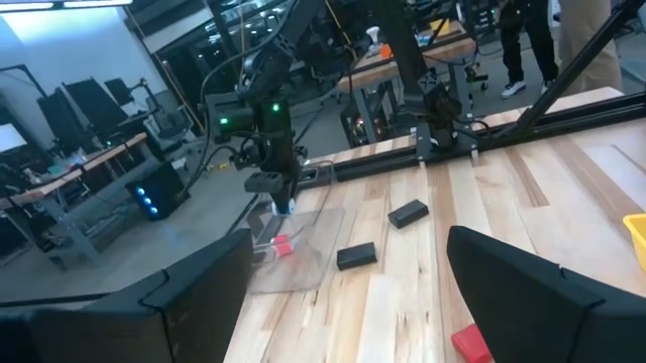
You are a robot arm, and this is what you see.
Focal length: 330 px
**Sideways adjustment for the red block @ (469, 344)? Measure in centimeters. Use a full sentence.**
The TCP must translate sideways to align with the red block @ (469, 344), by 13.6 centimeters to the right.

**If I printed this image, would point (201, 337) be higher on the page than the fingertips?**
No.

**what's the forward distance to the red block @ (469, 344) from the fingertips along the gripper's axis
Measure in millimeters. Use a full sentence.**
In the gripper's forward direction, the gap from the tips to the red block @ (469, 344) measures 158 millimeters.

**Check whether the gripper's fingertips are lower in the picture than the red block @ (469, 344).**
No.

